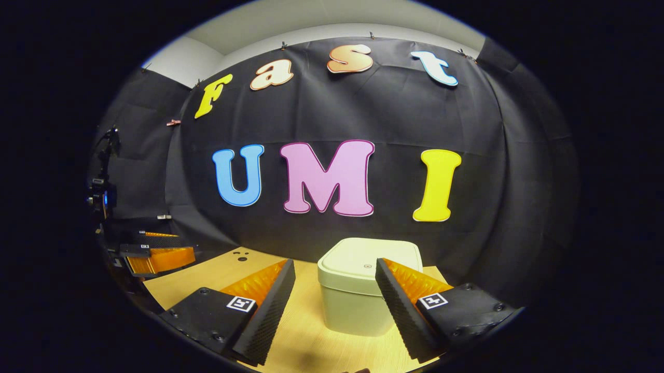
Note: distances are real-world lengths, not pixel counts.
Q: Please estimate how far the spot at (197, 199) lies from the spot at (405, 255).
A: 104.6 cm
Q: Compute the depth of the spot at (336, 129) in camera coordinates.
A: 55.8 cm
Q: Distance of the spot at (336, 129) relative to the spot at (296, 160)?
A: 19.8 cm
Q: I'm trying to tell which is farther from the camera, the spot at (298, 120) or the spot at (405, 255).
A: the spot at (298, 120)
Q: From the spot at (330, 271), how far is the spot at (298, 120)?
A: 58.7 cm
Q: Looking at this photo, what's the depth of the spot at (197, 199)?
A: 74.2 cm
